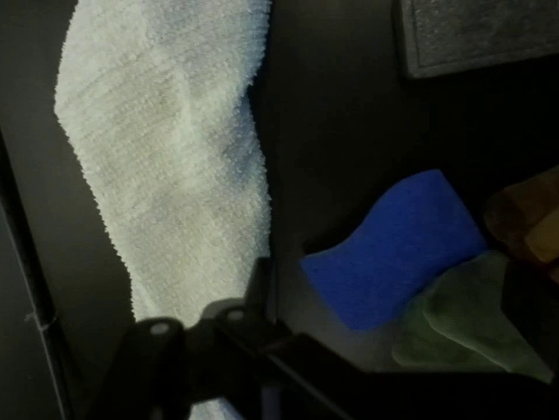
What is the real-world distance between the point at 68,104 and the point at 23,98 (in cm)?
5.2

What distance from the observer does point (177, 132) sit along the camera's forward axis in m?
0.26

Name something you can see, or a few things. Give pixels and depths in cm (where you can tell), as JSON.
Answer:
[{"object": "black cable", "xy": [45, 321]}, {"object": "pale cloth", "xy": [168, 151], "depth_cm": 26.7}]

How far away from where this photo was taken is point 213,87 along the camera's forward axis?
0.814 ft

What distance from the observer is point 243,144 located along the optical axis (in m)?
0.27

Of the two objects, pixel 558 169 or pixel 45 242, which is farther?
pixel 45 242

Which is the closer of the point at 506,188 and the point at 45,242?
the point at 506,188

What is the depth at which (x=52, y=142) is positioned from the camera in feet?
0.99

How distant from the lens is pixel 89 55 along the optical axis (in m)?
0.26

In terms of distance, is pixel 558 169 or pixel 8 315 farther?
pixel 8 315

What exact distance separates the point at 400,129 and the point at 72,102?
199 millimetres

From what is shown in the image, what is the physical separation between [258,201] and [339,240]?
6.3 centimetres

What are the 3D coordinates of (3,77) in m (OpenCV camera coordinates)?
(-0.179, -0.086, 0.292)

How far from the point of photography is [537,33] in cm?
22.3

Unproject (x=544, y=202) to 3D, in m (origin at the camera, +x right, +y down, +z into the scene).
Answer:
(0.152, -0.005, 0.235)

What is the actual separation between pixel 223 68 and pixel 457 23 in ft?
0.44

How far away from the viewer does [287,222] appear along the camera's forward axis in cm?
29.5

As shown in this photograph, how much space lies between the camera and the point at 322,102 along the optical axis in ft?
0.87
